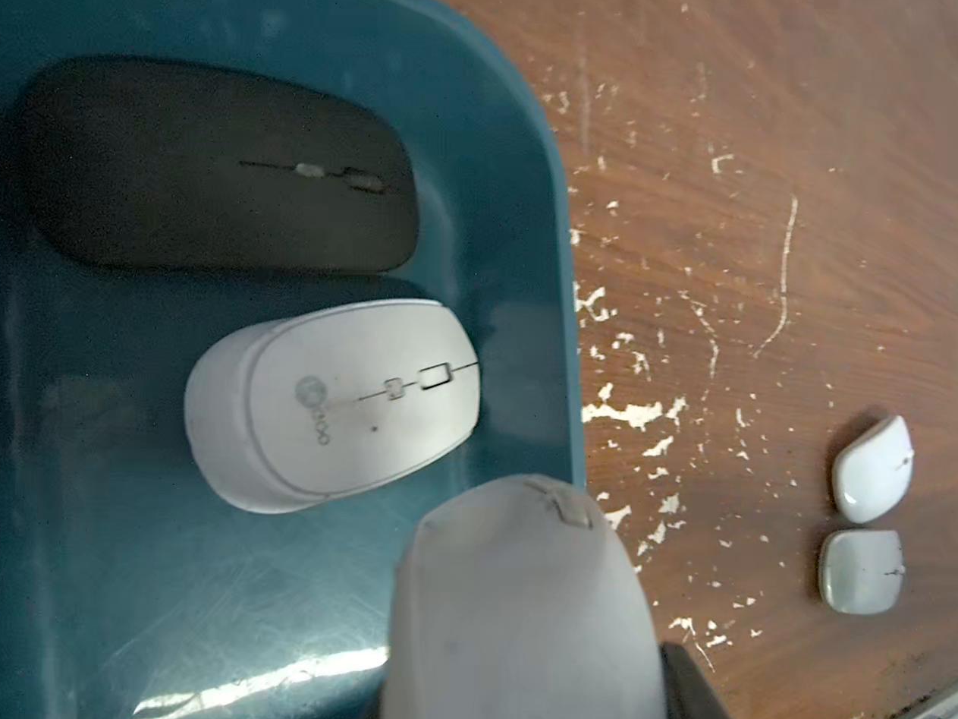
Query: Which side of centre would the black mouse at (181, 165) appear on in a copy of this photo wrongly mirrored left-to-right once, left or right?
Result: right
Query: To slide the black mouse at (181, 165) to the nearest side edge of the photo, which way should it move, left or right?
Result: left
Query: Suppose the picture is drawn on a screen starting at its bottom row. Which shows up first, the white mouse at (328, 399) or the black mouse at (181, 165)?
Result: the white mouse
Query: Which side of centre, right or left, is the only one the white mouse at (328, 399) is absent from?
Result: right
